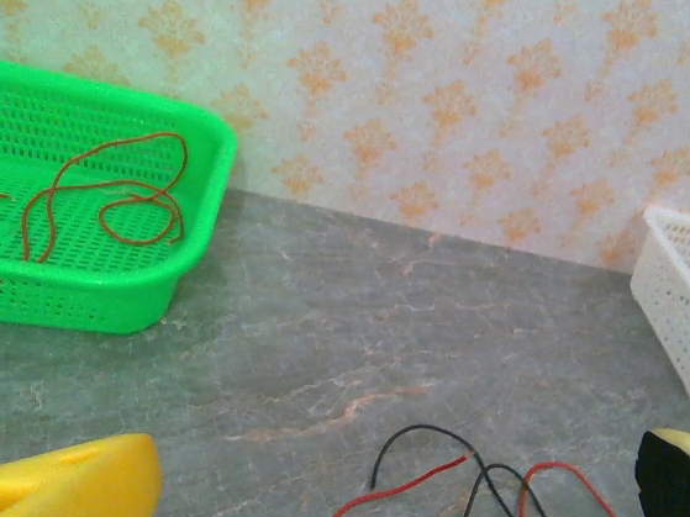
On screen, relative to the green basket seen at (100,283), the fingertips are lower.
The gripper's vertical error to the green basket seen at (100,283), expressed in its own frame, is 0.06 meters down.
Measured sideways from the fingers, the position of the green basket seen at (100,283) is 0.19 meters left.
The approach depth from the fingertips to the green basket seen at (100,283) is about 0.20 meters.
